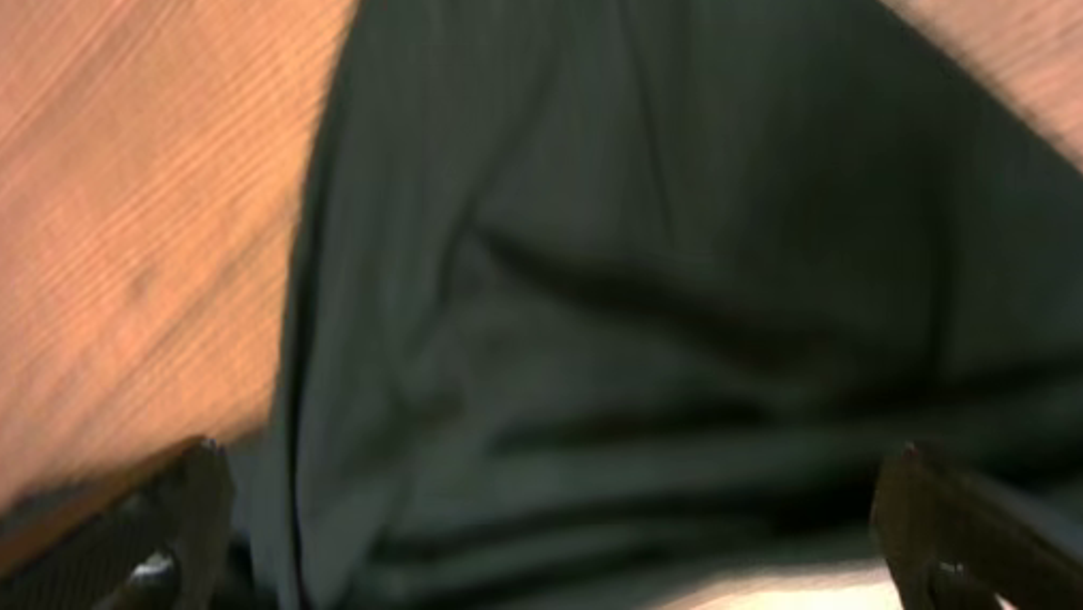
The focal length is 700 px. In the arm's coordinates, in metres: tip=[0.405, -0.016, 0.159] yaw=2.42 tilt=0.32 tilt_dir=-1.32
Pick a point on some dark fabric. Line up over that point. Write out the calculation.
Dark fabric: pixel (703, 257)
Where the gripper would land: (676, 207)
Offset right in the image ≈ 0.011 m
Offset up in the image ≈ -0.018 m
Image right, in the arm's axes = (cos(yaw), sin(yaw)) = (cos(2.42), sin(2.42)) = (-0.751, 0.661)
Image up, in the arm's axes = (-sin(yaw), cos(yaw)) = (-0.661, -0.751)
Move = offset right × image right + offset up × image up = 0.011 × (-0.751, 0.661) + (-0.018) × (-0.661, -0.751) = (0.004, 0.021) m
Target = tip + move = (0.405, -0.016) + (0.004, 0.021) = (0.409, 0.005) m
Distance to move = √(0.004² + 0.021²) = 0.021 m
Already lined up (within 0.02 m)? 0.021 ≥ 0.02, so no
